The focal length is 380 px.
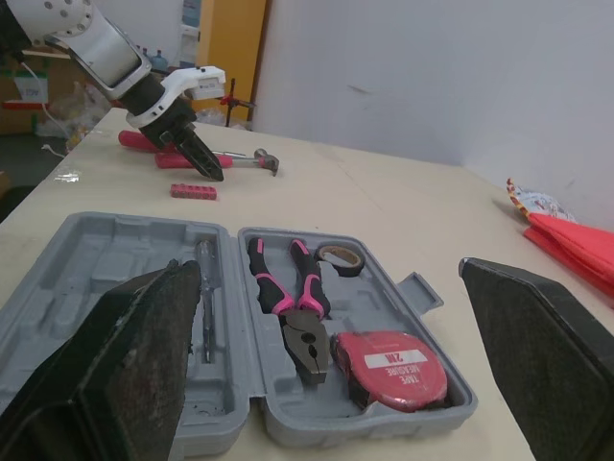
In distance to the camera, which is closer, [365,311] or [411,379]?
[411,379]

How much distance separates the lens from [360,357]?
215mm

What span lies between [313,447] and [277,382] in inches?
1.39

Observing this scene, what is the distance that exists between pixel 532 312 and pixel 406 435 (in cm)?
16.6

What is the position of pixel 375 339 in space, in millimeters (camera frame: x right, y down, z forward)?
(42, 67, 232)

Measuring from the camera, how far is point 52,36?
35.3cm

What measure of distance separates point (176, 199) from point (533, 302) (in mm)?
381

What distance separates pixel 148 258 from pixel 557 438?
0.878ft

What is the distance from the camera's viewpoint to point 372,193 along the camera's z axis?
0.584 metres

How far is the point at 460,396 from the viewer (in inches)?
8.27

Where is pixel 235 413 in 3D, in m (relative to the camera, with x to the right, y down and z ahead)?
(-0.032, 0.081, 0.167)

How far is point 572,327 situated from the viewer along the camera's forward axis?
0.061 meters

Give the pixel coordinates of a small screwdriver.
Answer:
(204,308)

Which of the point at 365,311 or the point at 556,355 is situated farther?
the point at 365,311

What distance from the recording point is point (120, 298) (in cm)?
6.9

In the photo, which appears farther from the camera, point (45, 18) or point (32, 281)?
point (45, 18)

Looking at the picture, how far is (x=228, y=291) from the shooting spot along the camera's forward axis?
0.802ft

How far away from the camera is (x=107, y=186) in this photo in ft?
1.277
